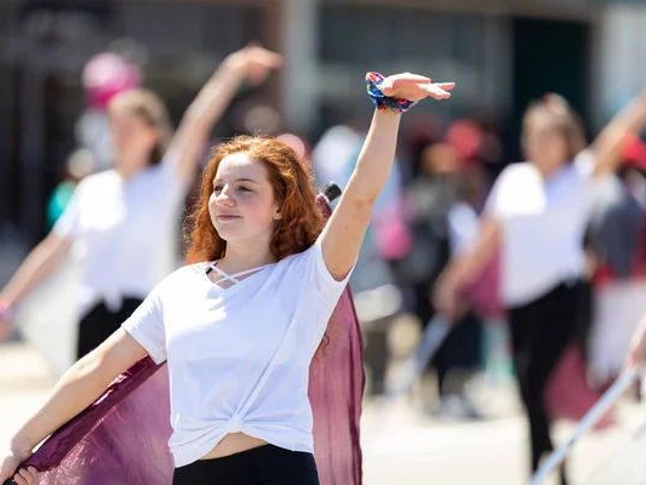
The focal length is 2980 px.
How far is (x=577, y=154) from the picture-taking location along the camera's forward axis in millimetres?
15098

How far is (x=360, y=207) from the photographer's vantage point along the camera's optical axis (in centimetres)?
718

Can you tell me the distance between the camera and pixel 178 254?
85.7 feet

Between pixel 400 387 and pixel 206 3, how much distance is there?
1737 cm

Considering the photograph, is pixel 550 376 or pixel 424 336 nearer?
pixel 550 376

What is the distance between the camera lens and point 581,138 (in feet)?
49.6

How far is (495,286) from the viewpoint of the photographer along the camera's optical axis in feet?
75.9

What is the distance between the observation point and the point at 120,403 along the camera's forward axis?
8170mm

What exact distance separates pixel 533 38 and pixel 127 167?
3242cm

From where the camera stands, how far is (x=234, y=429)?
718 centimetres

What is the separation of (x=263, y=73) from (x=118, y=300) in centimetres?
192

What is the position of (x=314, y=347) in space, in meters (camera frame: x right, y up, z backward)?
(-0.02, -0.26, -7.40)

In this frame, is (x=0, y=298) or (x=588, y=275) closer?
(x=0, y=298)

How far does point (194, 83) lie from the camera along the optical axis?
124ft

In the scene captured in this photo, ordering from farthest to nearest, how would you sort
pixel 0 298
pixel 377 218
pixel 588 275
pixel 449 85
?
pixel 377 218
pixel 588 275
pixel 0 298
pixel 449 85

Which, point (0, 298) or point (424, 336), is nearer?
point (0, 298)

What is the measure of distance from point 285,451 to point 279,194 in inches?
29.0

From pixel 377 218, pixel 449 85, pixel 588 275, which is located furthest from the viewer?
pixel 377 218

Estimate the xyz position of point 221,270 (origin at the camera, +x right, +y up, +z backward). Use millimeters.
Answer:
(-259, -73, -7601)

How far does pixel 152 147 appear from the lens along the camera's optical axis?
534 inches

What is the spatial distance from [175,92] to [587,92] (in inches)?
394

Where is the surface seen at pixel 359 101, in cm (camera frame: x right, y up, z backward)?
(49, 191, -4038)

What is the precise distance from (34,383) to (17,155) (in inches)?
473
